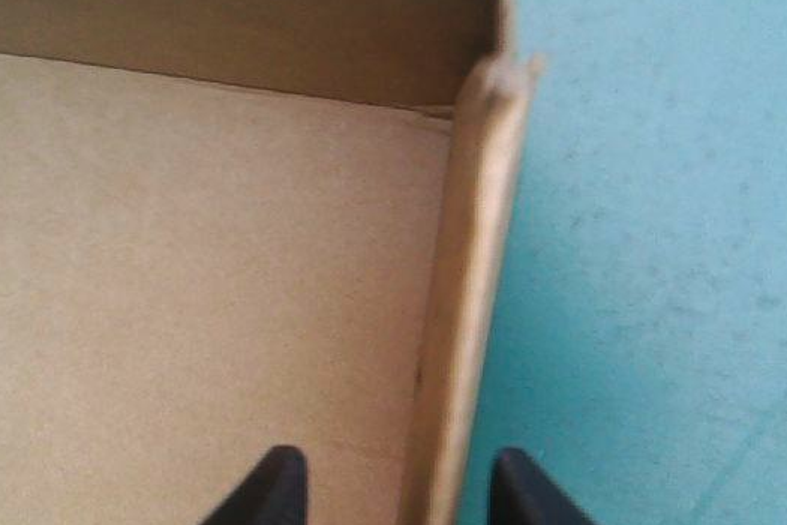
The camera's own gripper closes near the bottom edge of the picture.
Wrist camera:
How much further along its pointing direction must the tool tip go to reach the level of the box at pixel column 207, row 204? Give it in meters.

Around 0.102 m forward.

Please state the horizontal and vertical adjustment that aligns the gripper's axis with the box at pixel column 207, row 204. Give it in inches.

Move the gripper 2.1 in left and 1.0 in up.

